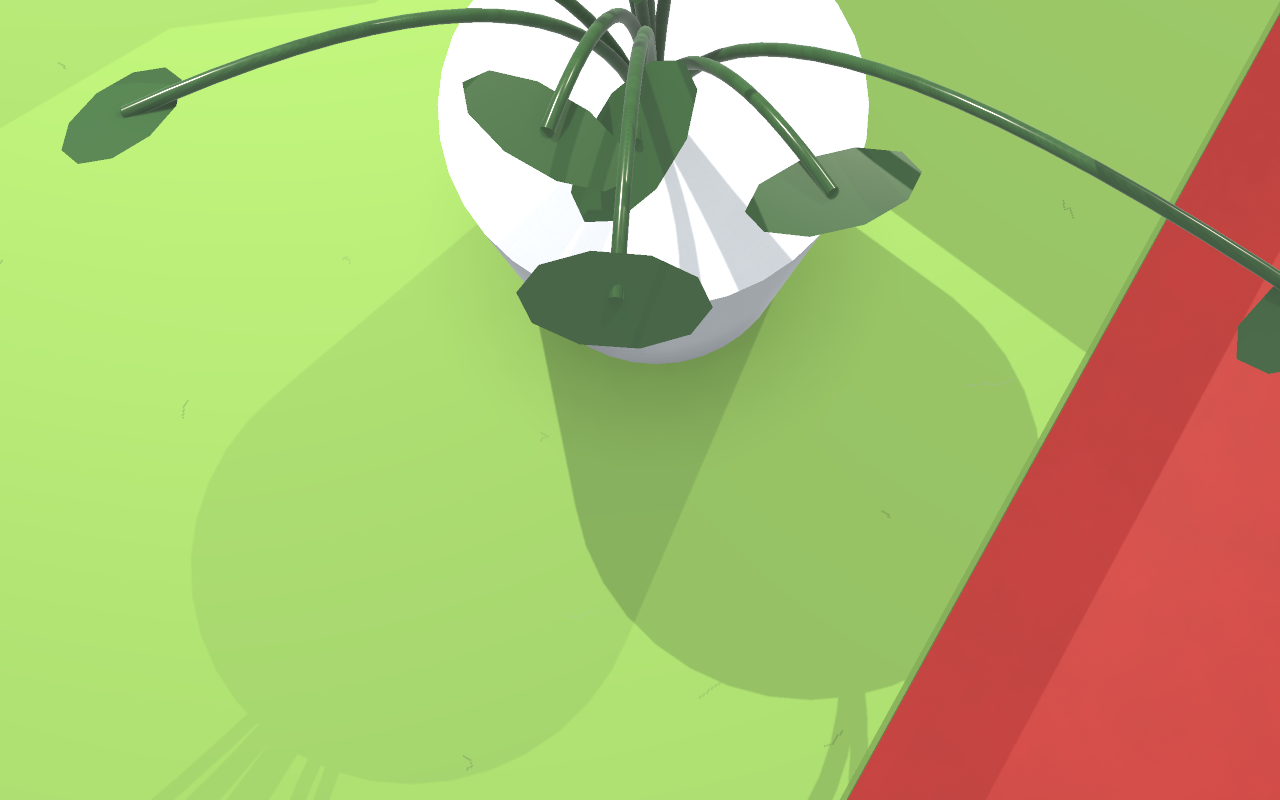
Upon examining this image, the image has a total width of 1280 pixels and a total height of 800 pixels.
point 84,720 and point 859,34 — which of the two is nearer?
point 84,720

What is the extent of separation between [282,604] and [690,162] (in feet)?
0.726

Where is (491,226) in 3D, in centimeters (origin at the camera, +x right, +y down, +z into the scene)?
(-4.7, -5.5, 83.3)

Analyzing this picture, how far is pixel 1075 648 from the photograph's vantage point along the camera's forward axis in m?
1.859

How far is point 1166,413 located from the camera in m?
1.907

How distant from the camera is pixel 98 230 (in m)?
0.967

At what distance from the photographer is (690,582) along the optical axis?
926mm

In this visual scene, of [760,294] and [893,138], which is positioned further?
[893,138]

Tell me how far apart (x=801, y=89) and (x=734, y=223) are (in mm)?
50

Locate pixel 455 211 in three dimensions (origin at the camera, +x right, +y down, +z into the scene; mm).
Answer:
(-67, -69, 967)

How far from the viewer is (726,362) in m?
0.949

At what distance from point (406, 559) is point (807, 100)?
0.220m

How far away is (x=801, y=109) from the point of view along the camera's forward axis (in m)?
0.843

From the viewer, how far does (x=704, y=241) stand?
83.1 centimetres

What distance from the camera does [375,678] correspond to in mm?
918

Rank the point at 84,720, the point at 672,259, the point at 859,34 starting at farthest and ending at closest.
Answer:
the point at 859,34 > the point at 84,720 > the point at 672,259

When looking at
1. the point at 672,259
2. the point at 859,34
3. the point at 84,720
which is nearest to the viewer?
the point at 672,259

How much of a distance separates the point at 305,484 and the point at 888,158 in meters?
0.311

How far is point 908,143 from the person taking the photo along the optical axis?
3.190ft

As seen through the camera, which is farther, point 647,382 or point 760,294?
point 647,382

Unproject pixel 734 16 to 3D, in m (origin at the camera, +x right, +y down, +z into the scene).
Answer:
(0.030, -0.123, 0.853)

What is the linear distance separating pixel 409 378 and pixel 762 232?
0.174 metres

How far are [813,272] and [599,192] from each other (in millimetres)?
278
